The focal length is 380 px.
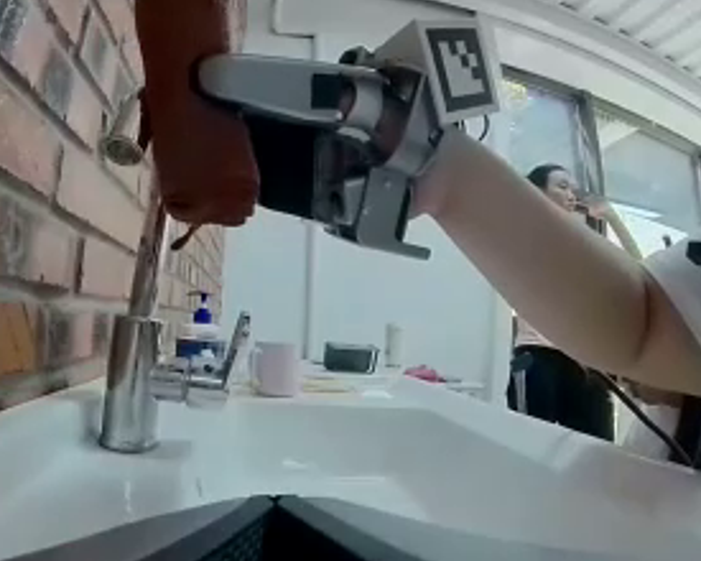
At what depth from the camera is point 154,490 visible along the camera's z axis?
0.179 m

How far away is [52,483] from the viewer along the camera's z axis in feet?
0.486

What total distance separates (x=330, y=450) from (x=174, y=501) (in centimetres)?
34.8

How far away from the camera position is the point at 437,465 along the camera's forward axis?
0.464 m

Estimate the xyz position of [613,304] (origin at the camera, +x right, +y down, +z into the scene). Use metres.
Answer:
(0.199, 0.015, 0.276)

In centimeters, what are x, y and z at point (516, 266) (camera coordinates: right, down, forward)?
(12.2, -1.1, 28.4)

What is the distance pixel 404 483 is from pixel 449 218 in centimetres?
37.4

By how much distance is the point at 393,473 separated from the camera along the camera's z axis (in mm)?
505

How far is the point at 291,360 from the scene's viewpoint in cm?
55.5

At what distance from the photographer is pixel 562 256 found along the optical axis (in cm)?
27.6

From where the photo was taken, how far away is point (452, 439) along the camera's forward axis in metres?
0.443

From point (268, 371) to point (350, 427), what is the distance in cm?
14.4

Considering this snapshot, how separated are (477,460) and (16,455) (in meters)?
0.418

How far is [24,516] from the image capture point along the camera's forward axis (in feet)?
0.368

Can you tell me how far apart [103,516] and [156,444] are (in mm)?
108

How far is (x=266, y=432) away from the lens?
18.05 inches

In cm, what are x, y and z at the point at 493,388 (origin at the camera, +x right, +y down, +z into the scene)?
(76.4, 55.5, 198.7)

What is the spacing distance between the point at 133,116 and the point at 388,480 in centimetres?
51.6
